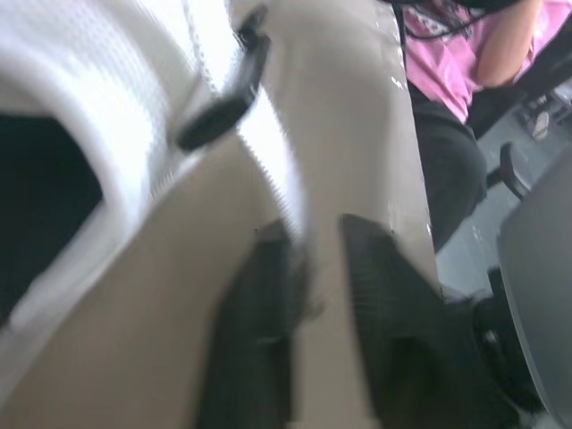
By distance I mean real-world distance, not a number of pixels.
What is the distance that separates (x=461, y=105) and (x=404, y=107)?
0.708m

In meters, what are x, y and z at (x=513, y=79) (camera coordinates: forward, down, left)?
(0.844, -0.329, -0.545)

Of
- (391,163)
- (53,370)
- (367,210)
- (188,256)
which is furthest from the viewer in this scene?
(391,163)

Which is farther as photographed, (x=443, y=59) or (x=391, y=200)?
(x=443, y=59)

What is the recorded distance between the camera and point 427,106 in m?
0.757

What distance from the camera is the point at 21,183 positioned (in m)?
0.087

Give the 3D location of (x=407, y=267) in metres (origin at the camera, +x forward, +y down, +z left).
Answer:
(0.074, 0.011, -0.025)

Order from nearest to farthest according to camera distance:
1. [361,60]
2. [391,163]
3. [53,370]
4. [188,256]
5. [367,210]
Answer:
[53,370] → [188,256] → [367,210] → [391,163] → [361,60]

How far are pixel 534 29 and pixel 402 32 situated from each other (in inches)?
27.23

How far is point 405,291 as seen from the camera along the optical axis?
6.8 cm

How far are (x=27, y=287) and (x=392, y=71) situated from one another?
0.283 metres

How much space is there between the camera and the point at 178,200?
10.0 cm

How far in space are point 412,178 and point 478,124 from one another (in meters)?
0.882

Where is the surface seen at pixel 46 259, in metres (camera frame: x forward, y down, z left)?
(0.083, 0.011, 0.058)

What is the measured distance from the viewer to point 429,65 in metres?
0.806

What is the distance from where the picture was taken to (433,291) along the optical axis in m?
0.069

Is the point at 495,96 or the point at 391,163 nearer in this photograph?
the point at 391,163

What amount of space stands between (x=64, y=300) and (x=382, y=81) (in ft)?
0.813

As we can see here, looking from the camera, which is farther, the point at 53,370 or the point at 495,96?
the point at 495,96

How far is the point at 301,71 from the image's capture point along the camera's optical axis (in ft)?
0.677

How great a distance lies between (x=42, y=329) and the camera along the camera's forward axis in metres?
0.078

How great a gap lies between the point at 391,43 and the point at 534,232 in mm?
216

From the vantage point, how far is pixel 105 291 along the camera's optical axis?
0.284 ft
